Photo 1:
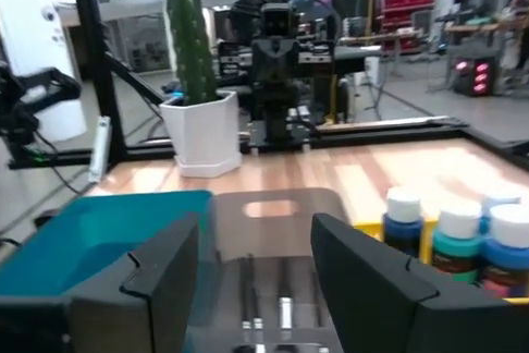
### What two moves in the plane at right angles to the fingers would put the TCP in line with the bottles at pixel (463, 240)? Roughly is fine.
right: 17 cm, down: 9 cm

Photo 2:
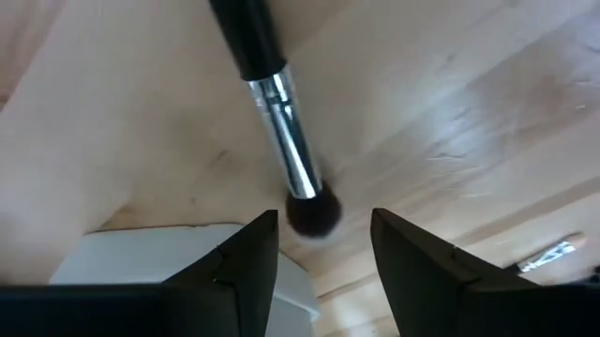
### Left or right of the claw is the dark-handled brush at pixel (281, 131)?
left

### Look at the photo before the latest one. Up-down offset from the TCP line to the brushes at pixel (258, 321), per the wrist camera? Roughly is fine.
down: 18 cm

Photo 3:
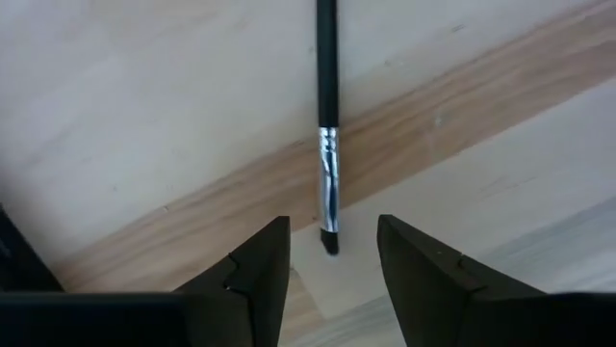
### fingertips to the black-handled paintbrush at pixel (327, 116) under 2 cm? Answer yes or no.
no

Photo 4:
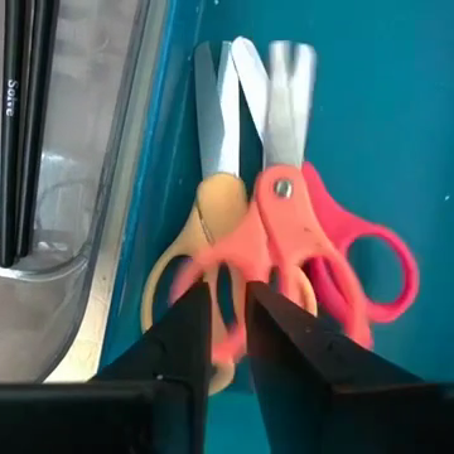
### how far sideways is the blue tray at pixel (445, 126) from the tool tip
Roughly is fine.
right: 9 cm

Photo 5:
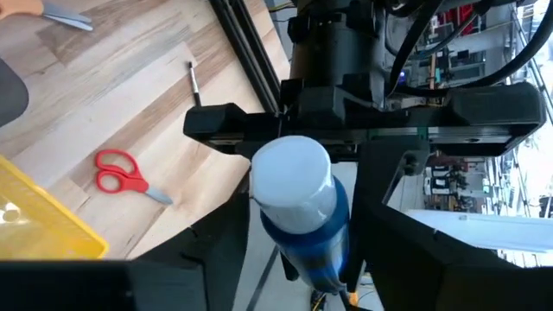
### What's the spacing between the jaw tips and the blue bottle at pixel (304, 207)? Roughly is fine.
2 cm

